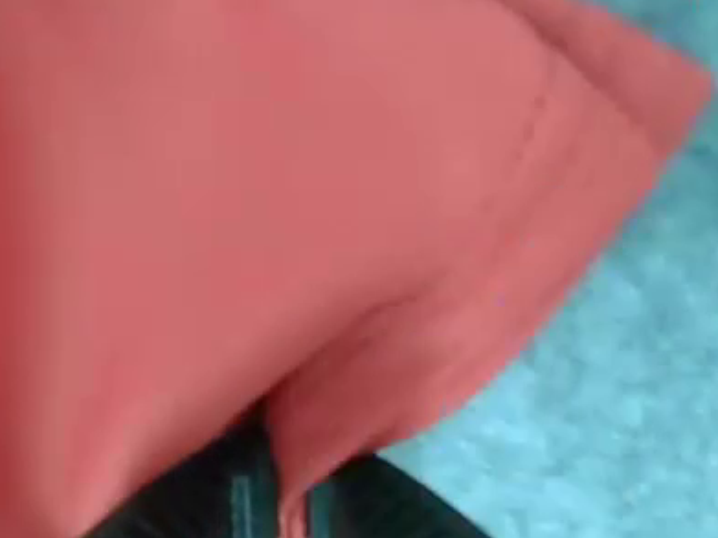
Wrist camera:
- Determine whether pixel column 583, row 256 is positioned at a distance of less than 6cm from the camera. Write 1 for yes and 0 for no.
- 0
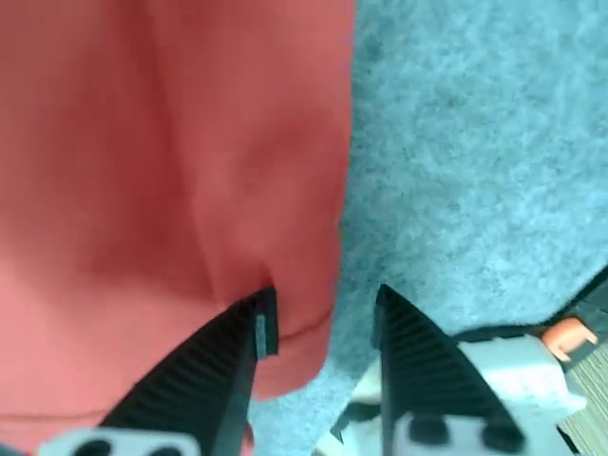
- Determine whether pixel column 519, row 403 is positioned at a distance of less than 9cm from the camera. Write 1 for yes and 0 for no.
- 0
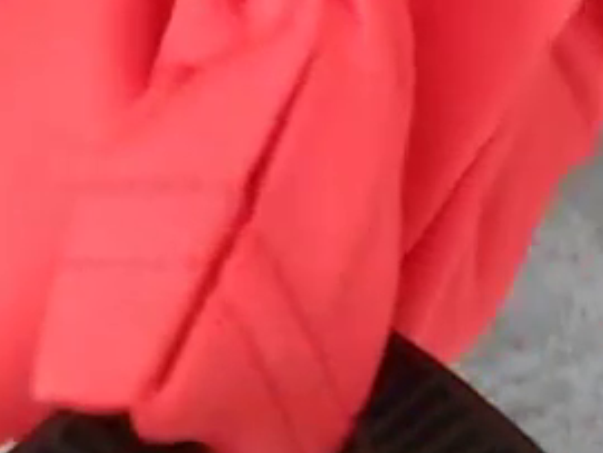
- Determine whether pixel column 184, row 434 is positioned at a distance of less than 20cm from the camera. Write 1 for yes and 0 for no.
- 1
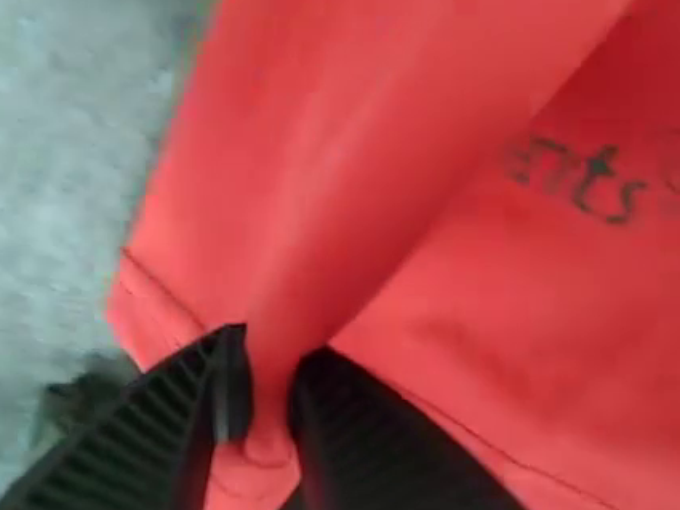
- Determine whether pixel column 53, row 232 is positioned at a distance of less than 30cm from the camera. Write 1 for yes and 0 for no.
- 1
